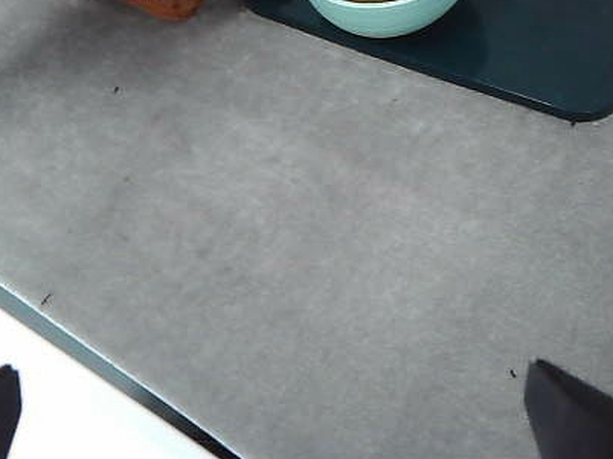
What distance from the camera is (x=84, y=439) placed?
375 mm

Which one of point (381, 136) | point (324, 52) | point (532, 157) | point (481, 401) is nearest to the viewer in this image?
point (481, 401)

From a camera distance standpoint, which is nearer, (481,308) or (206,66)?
(481,308)

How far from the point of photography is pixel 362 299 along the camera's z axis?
37.7cm

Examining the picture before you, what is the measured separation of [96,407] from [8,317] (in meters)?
0.089

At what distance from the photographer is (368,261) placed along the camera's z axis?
1.268ft

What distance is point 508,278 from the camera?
367mm

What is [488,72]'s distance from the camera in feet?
1.377

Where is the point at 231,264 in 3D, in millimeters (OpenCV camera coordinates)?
(-44, 21, 402)

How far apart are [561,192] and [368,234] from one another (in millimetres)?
106

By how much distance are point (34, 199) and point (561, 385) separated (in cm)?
40.8

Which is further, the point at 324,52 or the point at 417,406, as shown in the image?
the point at 324,52

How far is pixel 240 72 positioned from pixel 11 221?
18.2 cm

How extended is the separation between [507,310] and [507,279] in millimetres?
17

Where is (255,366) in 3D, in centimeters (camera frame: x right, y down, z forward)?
(-2.8, 7.4, 37.2)

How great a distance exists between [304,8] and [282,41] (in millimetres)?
29

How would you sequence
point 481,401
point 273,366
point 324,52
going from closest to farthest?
point 481,401 → point 273,366 → point 324,52

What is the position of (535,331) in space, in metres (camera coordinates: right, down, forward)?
(0.115, 0.051, 0.352)

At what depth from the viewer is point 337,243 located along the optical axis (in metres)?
0.395

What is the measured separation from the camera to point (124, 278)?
41.2cm

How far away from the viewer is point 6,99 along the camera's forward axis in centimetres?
49.6

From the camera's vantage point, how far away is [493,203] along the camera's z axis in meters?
0.387

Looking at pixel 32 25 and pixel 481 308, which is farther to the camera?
pixel 32 25
